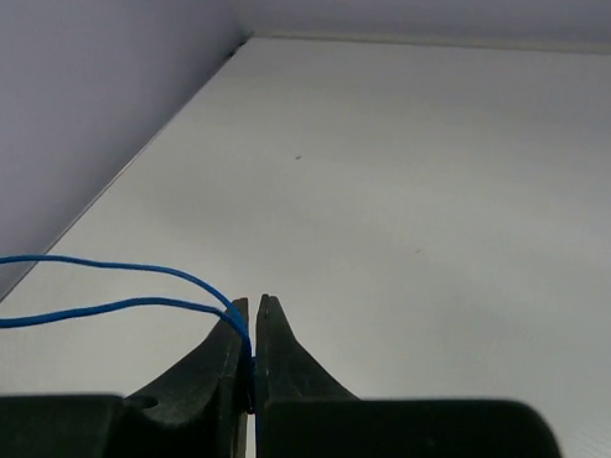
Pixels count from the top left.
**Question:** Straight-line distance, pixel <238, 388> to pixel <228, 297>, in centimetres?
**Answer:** 41.3 cm

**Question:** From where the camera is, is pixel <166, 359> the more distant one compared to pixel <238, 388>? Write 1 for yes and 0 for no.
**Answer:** 1

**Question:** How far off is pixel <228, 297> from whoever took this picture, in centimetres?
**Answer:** 48.6 cm

